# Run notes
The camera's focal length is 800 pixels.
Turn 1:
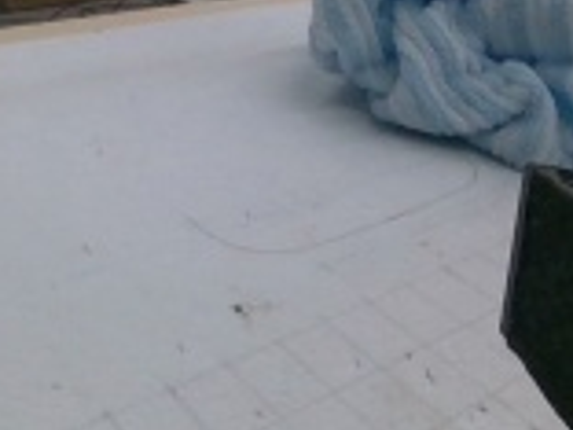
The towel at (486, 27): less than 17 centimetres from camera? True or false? False
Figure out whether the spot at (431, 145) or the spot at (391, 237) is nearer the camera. The spot at (391, 237)
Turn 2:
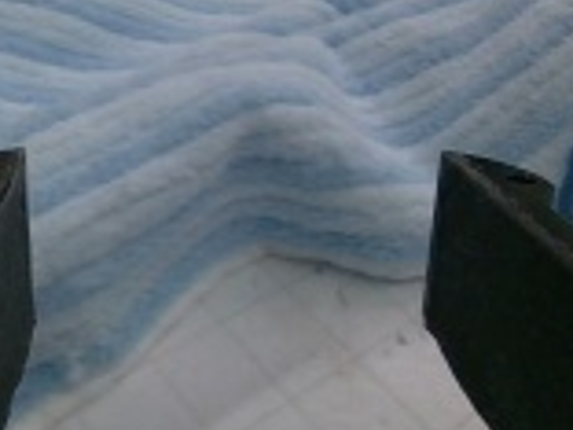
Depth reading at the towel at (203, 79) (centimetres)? 17.5 centimetres
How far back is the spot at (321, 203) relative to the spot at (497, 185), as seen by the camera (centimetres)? 9.4 centimetres
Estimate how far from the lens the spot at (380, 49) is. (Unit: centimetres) 23.2 centimetres
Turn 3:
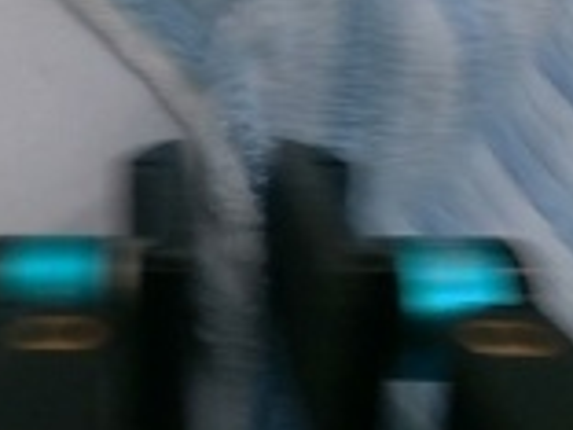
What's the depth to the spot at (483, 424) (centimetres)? 6.7 centimetres
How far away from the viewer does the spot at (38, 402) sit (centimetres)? 5.8 centimetres
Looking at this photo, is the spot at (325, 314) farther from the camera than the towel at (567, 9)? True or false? False
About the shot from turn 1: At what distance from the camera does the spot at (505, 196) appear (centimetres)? 34.9 centimetres
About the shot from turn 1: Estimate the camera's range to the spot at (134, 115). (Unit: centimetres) 36.4 centimetres
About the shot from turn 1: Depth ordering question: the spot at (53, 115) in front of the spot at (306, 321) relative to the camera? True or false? False
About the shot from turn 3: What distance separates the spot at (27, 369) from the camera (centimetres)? 6.1 centimetres
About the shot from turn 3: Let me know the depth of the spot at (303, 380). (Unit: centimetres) 8.5 centimetres
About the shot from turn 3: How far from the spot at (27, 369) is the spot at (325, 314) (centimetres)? 3.0 centimetres
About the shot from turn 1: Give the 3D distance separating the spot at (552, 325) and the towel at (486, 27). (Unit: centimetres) 29.3 centimetres
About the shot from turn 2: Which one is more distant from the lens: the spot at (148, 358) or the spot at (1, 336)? The spot at (148, 358)
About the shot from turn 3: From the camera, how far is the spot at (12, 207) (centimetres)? 11.4 centimetres
